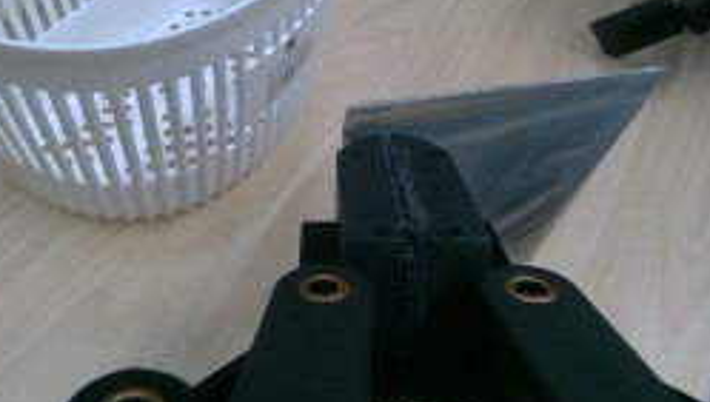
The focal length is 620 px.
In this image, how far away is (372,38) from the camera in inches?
12.55

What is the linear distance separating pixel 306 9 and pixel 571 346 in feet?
0.552

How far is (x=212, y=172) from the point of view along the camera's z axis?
23.2 cm

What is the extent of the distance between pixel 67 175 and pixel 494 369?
0.182 meters

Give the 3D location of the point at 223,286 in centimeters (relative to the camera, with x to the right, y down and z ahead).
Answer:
(-5.0, 3.2, 23.5)

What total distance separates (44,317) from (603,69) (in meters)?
0.288

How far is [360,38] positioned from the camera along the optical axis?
31.8 centimetres

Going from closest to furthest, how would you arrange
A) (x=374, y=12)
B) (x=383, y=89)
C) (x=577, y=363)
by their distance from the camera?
(x=577, y=363) → (x=383, y=89) → (x=374, y=12)

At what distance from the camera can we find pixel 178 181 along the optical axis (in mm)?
225

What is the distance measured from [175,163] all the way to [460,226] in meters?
0.157

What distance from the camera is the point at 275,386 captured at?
59 mm

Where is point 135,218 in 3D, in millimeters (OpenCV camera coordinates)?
(-85, 6, 239)

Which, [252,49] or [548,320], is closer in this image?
[548,320]

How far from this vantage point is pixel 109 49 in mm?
157

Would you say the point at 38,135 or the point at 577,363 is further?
the point at 38,135

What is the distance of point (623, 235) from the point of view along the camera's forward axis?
0.271 metres

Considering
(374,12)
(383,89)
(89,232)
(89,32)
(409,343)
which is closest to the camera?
(409,343)

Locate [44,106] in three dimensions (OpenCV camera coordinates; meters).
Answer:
(-0.092, -0.028, 0.177)

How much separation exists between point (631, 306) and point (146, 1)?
25.5cm

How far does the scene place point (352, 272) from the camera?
77 mm

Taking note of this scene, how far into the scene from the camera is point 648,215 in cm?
27.8

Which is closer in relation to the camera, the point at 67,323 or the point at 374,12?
the point at 67,323

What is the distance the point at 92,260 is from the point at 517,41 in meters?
0.238
